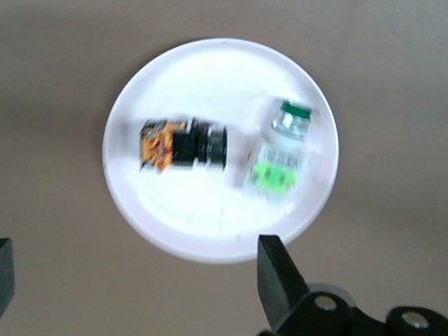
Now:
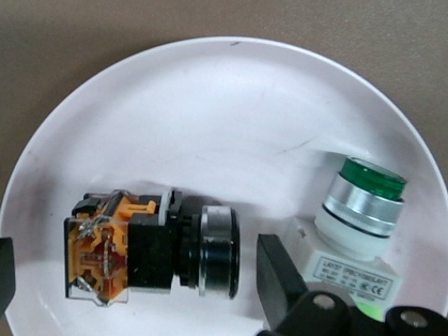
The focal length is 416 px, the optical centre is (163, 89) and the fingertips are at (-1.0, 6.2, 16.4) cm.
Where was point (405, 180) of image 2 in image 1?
[312, 110]
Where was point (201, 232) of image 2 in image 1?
[208, 137]
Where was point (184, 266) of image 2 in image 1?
[200, 153]
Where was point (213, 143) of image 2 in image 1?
[214, 92]
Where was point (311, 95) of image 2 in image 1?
[267, 68]
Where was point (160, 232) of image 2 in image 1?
[188, 137]
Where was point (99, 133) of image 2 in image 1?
[154, 88]
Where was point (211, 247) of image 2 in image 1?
[213, 144]
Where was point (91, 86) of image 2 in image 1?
[151, 64]
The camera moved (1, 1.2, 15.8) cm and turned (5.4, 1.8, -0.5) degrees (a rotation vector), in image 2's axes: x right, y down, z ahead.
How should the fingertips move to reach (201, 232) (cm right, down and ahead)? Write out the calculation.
In image 1: (208, 137)
Lens distortion: small
Corrected for the turn = (208, 137) rotated by (-5.4, -1.8, 0.5) degrees = (195, 177)
Parallax in y = 177 − 232 = -55 px
Pixels from centre = 177 − 89 = 88 px
Depth = (focal length × move down − pixels from centre × move ahead) ÷ parallax = (416 × 1.2 − 88 × 15.8) ÷ (-55) = (499.2 − 1390.4) ÷ (-55) = -891.2 ÷ (-55) = 16.2 cm
Right of the camera = (x − centre x) × depth ÷ focal length = (201 − 163) × 16.2 ÷ 416 = 1.5 cm
Down from the camera = (y − centre y) × depth ÷ focal length = (232 − 89) × 16.2 ÷ 416 = 5.6 cm
Offset = (right, down, depth) − fingertips = (1.5, 5.6, 16.2) − (-1.0, 6.2, 16.4) = (2.5, -0.6, -0.2) cm
Would closing now pinch that exact spot? maybe
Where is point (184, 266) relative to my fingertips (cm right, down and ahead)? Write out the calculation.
In image 1: (200, 153)
Lens distortion: small
Corrected for the turn = (200, 153) rotated by (-5.4, -1.8, 0.5) degrees = (187, 194)
Parallax in y = 194 − 266 = -72 px
Pixels from centre = 194 − 89 = 105 px
Depth = (focal length × move down − pixels from centre × move ahead) ÷ parallax = (416 × 1.2 − 105 × 15.8) ÷ (-72) = (499.2 − 1659) ÷ (-72) = -1159.8 ÷ (-72) = 16.1 cm
Right of the camera = (x − centre x) × depth ÷ focal length = (184 − 163) × 16.1 ÷ 416 = 0.8 cm
Down from the camera = (y − centre y) × depth ÷ focal length = (266 − 89) × 16.1 ÷ 416 = 6.9 cm
Offset = (right, down, depth) − fingertips = (0.8, 6.9, 16.1) − (-1.0, 6.2, 16.4) = (1.8, 0.7, -0.3) cm
Would closing now pinch that exact spot? yes
